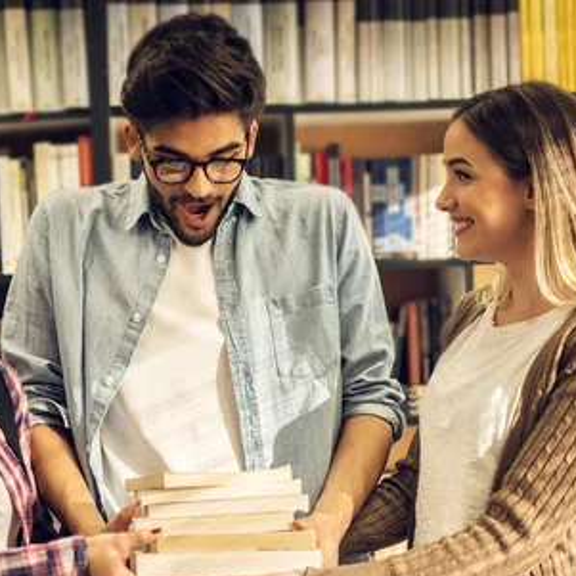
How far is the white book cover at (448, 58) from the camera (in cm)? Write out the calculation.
Edges: (448, 5), (450, 99)
True span ≈ 22.7 cm
Span in the image = √((450 - 448)² + (99 - 5)²) = 94 px
Focal length ≈ 1060 px
Distance = focal length · true span / span in the image = 1060 · 22.7 / 94 = 256.0 cm
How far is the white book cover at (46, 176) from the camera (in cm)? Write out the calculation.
Edges: (41, 141), (46, 196)
True span ≈ 13.4 cm
Span in the image = √((46 - 41)² + (196 - 141)²) = 55 px
Distance = focal length · true span / span in the image = 1060 · 13.4 / 55 = 258.3 cm
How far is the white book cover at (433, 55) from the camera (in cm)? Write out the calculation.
Edges: (431, 0), (434, 99)
True span ≈ 24.0 cm
Span in the image = √((434 - 431)² + (99 - 0)²) = 99 px
Distance = focal length · true span / span in the image = 1060 · 24.0 / 99 = 257.0 cm
